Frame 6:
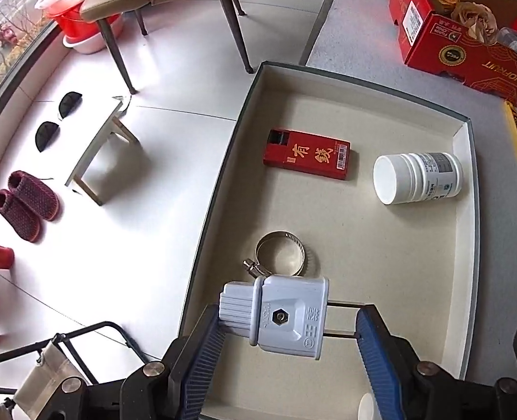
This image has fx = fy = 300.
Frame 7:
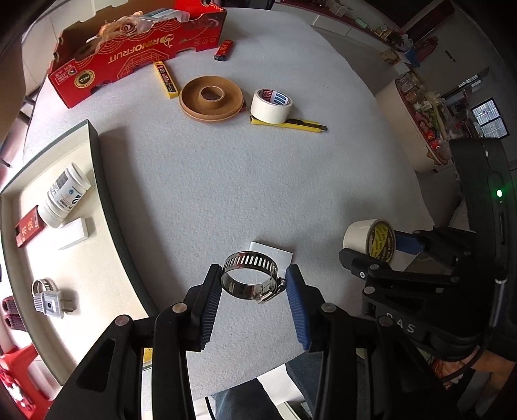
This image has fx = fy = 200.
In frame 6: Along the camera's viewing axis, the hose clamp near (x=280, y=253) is 21.7 cm out.
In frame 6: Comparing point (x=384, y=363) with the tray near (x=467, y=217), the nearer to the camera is point (x=384, y=363).
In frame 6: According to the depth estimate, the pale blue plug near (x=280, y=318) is 10.5 cm from the camera.
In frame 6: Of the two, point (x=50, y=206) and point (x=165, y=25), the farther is point (x=165, y=25).
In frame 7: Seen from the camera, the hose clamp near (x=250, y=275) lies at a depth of 21.8 cm.
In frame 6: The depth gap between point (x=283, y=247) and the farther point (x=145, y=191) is 61.5 cm.
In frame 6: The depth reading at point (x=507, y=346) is 18.3 cm.
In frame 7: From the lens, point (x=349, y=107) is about 32.2 cm away.
